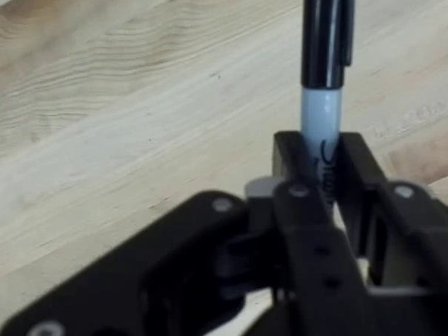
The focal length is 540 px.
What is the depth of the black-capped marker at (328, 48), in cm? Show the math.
True size ≈ 1.4 cm
Edge pixels: (303, 47), (352, 49)
Size in the image = sqrt((352 - 303)^2 + (49 - 47)^2) = 49 px
Distance = focal length * true size / size in the image = 540 * 1.4 / 49 = 15.4 cm
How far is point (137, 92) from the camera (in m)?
0.349
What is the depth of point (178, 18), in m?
0.328
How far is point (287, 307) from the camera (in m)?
0.089
